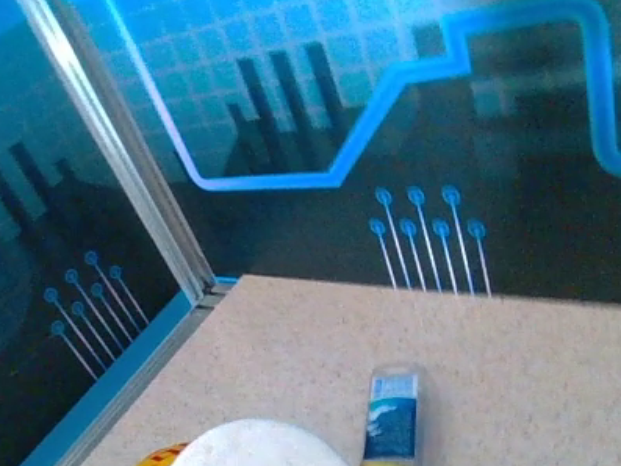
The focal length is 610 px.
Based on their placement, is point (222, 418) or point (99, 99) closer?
point (222, 418)

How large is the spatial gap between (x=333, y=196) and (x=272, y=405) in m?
0.239

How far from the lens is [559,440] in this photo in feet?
1.632

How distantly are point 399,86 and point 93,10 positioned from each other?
38.0 cm

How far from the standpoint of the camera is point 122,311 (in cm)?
81.8

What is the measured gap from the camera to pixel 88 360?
773 millimetres

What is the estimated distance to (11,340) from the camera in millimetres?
686

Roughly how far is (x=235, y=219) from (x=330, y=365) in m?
0.250

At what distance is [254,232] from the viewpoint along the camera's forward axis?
0.802 m

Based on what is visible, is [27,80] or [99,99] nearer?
[27,80]

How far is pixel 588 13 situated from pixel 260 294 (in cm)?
49.0

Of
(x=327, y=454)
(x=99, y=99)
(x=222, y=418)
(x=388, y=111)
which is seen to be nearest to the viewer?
(x=327, y=454)

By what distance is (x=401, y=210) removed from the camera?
2.164 feet

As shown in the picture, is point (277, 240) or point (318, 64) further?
point (277, 240)

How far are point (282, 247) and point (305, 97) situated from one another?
0.223 meters

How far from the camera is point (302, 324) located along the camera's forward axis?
727 millimetres

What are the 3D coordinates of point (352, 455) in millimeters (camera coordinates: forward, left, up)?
(545, -38, -201)

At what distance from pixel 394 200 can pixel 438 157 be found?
75mm

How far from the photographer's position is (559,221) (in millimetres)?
577

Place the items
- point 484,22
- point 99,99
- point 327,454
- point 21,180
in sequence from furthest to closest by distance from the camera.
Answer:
point 99,99 → point 21,180 → point 484,22 → point 327,454

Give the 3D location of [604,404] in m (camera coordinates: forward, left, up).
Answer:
(0.513, -0.240, -0.141)

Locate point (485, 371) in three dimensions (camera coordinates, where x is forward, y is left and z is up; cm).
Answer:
(58.2, -16.3, -13.0)

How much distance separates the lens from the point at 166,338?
83.8 centimetres
